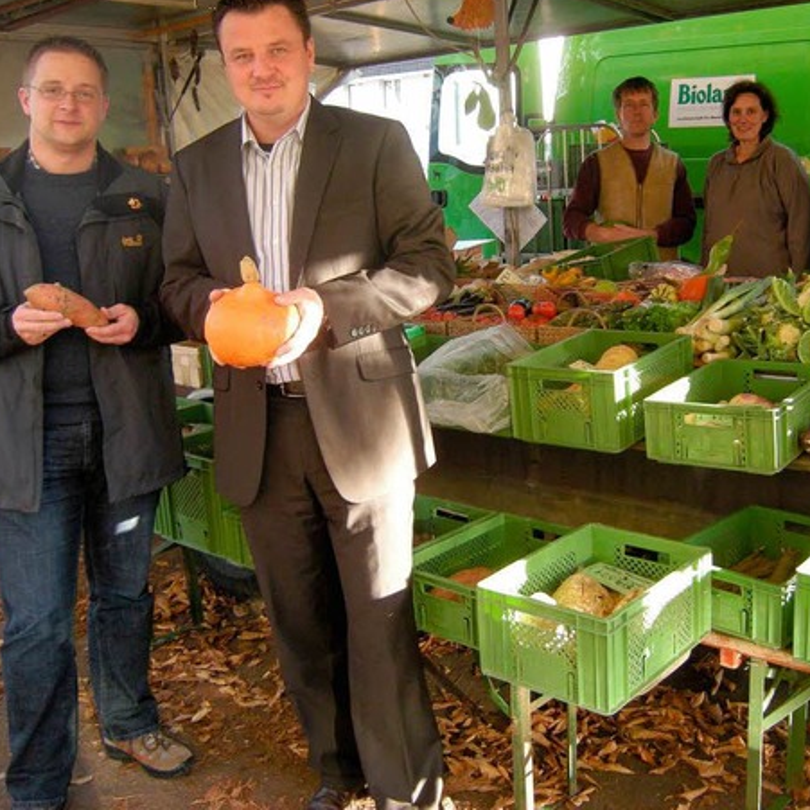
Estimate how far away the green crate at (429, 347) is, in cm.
437.9
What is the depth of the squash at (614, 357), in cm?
347.9
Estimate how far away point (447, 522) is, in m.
3.805
